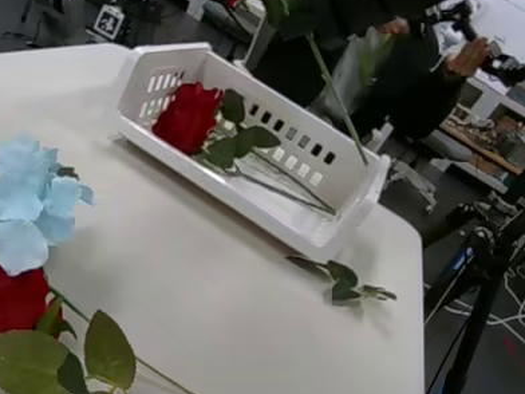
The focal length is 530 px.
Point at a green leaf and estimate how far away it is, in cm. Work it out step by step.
Location: (106, 347)
Endpoints: (110, 318), (110, 383)
Size in the image = 383 - 318 = 65 px
Physical size ≈ 4.3 cm
Depth = focal length × physical size / size in the image = 530 × 4.3 / 65 = 35.1 cm
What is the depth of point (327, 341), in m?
0.577
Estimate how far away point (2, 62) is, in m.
0.756
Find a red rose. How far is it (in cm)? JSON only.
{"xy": [189, 118], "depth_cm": 70.2}
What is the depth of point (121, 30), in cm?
193.8
